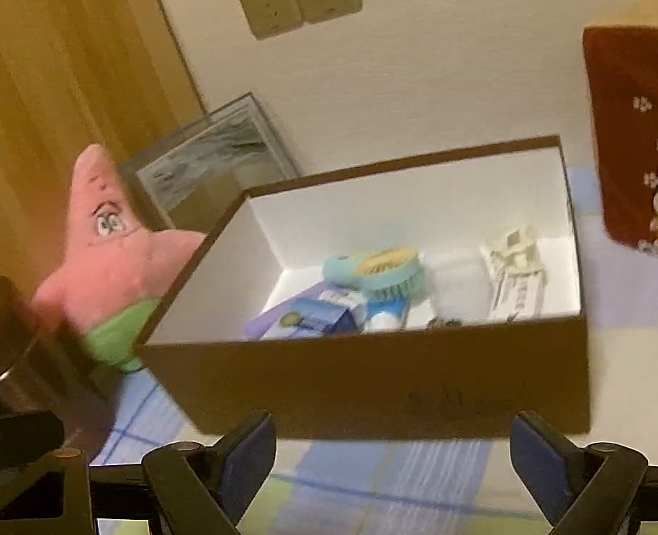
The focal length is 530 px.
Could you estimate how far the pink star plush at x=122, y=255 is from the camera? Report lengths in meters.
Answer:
About 0.551 meters
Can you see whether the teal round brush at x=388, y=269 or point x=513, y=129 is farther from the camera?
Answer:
Point x=513, y=129
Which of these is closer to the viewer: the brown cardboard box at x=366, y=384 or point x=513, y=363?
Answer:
Point x=513, y=363
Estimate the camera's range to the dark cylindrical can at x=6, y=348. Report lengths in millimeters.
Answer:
About 433 millimeters
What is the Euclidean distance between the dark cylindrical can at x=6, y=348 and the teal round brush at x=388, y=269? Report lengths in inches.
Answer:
About 14.4 inches
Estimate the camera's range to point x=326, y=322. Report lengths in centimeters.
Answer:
About 48.1 centimeters
